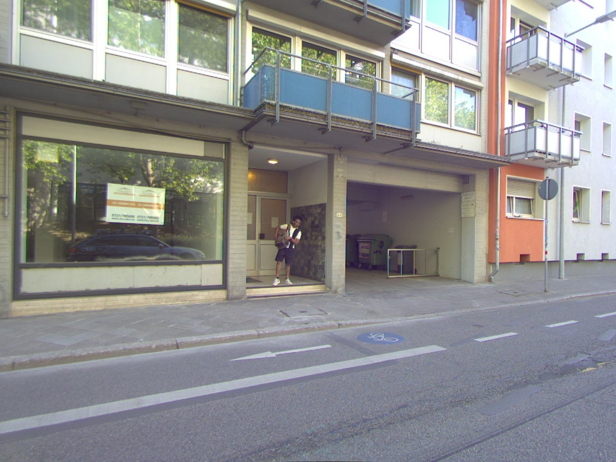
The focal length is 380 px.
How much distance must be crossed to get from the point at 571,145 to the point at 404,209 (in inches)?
235

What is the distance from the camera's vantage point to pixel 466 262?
12.0 metres

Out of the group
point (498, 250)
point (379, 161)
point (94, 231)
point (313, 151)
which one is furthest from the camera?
point (94, 231)

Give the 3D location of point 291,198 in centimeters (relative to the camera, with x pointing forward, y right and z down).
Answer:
(1150, -49, -94)

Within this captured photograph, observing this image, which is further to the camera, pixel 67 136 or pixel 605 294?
pixel 605 294

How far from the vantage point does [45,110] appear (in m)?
6.94

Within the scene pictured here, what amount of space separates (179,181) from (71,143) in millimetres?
5063

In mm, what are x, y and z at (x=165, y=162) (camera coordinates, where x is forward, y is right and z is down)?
(8786, -3195, -1493)

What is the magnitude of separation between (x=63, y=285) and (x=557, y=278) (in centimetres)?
1411

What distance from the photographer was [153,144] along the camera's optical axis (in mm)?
7682

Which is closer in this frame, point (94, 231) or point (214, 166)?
point (214, 166)

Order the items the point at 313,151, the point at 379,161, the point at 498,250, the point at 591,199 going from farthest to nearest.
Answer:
the point at 591,199
the point at 498,250
the point at 379,161
the point at 313,151

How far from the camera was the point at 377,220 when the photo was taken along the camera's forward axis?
16494 mm

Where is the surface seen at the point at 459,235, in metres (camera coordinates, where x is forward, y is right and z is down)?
(12.30, 5.03, 0.15)

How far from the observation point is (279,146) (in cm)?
906

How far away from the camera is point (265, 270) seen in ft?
37.0

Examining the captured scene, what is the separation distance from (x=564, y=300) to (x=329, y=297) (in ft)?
19.7

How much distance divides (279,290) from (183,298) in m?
2.21

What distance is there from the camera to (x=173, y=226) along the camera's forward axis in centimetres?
1579

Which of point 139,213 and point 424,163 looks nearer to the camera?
point 139,213

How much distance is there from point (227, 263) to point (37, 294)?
10.8ft

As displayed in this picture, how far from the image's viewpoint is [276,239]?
29.9 ft

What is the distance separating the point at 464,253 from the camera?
1206 centimetres
